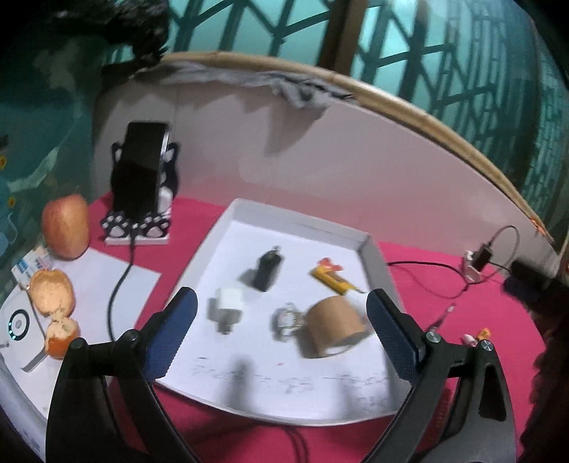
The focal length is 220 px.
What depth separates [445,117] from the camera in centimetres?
50.5

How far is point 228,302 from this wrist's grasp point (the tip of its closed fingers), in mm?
94

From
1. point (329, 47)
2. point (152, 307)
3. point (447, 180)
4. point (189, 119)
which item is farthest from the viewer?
point (447, 180)

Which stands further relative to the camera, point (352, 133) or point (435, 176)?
point (435, 176)

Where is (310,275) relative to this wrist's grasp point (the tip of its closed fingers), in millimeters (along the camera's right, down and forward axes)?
(42, 25, 177)

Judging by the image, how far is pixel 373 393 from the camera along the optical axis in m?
0.170

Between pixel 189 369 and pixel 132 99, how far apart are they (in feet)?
1.425

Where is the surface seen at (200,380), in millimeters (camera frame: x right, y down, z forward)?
(-71, 129, 152)

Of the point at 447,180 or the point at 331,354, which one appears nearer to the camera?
the point at 331,354

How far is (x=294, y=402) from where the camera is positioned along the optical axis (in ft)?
0.507

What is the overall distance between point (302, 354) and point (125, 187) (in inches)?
12.27

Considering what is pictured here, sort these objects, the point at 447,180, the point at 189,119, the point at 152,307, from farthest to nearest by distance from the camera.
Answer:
1. the point at 447,180
2. the point at 189,119
3. the point at 152,307

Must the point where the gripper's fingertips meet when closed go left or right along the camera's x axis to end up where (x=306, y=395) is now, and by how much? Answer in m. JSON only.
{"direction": "right", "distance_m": 0.024}

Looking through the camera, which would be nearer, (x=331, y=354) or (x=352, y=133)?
(x=331, y=354)

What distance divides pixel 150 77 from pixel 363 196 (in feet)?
1.522

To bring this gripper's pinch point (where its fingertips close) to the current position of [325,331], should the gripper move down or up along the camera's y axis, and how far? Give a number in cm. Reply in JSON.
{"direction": "down", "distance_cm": 5.7}

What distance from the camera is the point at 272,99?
12.25 inches

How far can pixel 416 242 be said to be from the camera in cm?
47.2

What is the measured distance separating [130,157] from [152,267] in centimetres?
16.5

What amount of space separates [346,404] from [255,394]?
0.088 meters

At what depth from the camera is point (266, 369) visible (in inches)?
7.03

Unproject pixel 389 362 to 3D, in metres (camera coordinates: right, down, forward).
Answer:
(0.128, 0.153, 0.206)

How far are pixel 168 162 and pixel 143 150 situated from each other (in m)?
0.048

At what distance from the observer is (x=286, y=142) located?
1.155ft

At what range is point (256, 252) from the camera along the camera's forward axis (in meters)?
0.322

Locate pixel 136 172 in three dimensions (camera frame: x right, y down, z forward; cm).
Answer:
(-20.8, -8.8, 25.6)

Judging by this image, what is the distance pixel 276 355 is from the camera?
0.194m
